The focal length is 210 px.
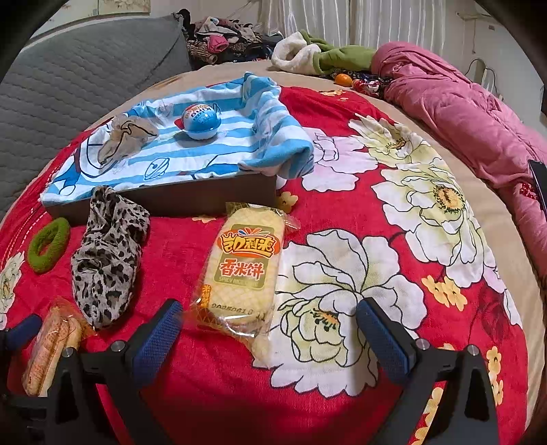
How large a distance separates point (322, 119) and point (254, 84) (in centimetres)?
11.7

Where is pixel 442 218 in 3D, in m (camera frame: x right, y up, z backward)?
(0.154, 0.019, -0.143)

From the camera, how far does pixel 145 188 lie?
14.6 cm

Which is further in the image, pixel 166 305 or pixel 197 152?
pixel 197 152

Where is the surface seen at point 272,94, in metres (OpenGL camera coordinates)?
(0.001, 0.185, -0.222)

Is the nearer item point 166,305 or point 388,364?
point 388,364

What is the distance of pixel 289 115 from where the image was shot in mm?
156

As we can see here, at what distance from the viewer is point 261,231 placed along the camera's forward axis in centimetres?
12.4

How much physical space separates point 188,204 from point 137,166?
0.450 ft

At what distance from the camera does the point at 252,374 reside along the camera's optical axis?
0.092 metres

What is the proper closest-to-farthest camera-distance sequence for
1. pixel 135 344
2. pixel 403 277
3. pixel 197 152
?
pixel 135 344 → pixel 403 277 → pixel 197 152

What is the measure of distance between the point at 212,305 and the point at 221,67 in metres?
1.392

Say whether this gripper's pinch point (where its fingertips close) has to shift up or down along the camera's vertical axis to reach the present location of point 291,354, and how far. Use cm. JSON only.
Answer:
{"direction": "down", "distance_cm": 2.4}

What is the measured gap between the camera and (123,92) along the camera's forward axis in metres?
0.638

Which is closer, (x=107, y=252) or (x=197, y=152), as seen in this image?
(x=107, y=252)

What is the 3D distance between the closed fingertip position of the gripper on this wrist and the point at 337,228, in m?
0.066

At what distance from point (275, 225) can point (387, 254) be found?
7.8 centimetres

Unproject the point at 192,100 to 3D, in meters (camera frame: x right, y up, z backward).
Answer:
(-0.132, 0.230, -0.275)

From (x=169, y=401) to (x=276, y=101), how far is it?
0.880 feet

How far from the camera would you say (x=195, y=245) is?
5.62 inches

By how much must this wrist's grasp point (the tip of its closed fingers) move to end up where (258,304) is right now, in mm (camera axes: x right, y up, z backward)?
(-7, 6, 33)

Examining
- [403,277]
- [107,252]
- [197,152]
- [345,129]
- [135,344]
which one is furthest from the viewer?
[345,129]

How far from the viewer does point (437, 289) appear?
0.109m

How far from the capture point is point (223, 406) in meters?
0.082

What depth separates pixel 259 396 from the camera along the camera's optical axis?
0.084m

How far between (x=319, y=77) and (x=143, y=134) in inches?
29.65

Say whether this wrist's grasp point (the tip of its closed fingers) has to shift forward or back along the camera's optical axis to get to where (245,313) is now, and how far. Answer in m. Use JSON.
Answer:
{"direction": "back", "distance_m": 0.037}
